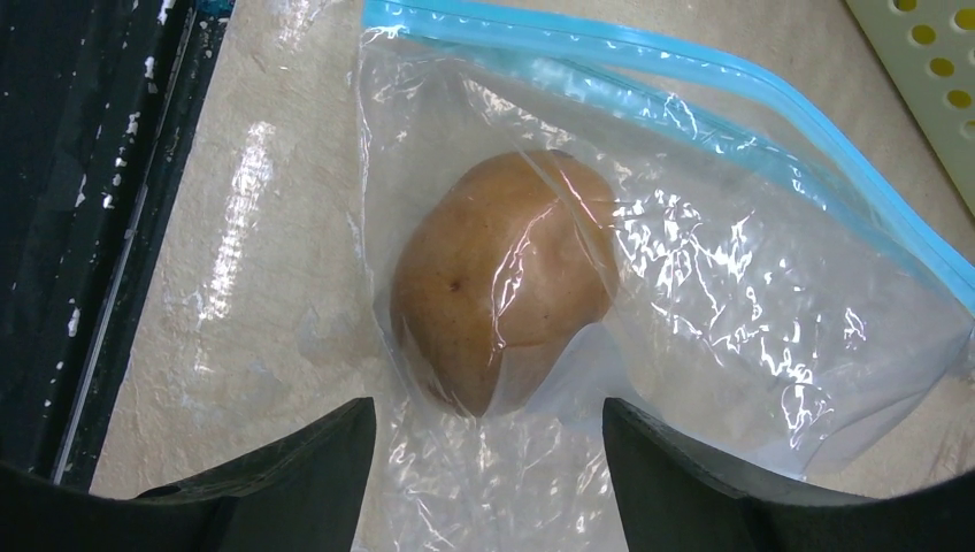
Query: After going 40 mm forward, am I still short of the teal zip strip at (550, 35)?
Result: yes
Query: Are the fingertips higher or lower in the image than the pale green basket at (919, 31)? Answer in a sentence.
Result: The fingertips are lower in the image.
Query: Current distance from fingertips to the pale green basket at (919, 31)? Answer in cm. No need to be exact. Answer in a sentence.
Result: The gap between the jaw tips and the pale green basket at (919, 31) is about 21 cm.
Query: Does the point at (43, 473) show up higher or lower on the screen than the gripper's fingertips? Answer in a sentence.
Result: In the picture, the point at (43, 473) appears lower than the gripper's fingertips.
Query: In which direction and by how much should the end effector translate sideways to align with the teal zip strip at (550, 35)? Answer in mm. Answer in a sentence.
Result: I need to move sideways to line up with the teal zip strip at (550, 35), and the move is 20 mm right.
